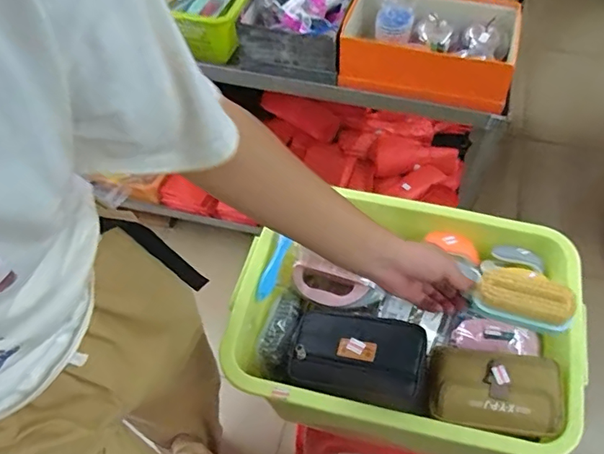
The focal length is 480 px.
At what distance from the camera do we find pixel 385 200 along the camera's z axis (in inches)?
32.46

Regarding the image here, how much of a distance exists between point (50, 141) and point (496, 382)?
0.552 m

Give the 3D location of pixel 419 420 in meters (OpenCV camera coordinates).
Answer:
(0.154, 0.254, 0.604)

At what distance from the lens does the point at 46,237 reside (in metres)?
0.384

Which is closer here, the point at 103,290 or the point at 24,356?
the point at 24,356

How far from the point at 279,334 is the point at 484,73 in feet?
1.888

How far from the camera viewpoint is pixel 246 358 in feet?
2.487

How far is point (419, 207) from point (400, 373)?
0.308 meters

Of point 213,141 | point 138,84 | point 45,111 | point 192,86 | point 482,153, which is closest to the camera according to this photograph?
point 45,111

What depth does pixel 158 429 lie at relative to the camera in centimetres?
95.8

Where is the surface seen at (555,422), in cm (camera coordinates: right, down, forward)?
(32.5, 25.0, 57.2)

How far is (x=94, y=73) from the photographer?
1.038 ft

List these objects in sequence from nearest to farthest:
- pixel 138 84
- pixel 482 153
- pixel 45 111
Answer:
pixel 45 111
pixel 138 84
pixel 482 153

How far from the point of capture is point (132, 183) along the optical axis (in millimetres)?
1458

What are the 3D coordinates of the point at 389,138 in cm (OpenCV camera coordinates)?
(28.6, -28.1, 157.0)

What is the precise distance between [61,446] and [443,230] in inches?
24.51

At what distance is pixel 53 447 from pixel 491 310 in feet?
1.679

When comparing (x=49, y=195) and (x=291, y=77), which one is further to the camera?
(x=291, y=77)

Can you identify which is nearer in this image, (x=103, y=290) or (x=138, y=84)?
(x=138, y=84)

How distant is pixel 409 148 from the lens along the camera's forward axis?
5.091 feet

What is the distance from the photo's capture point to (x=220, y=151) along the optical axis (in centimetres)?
44.1

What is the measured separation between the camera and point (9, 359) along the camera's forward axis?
423 mm

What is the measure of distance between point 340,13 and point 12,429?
0.962m
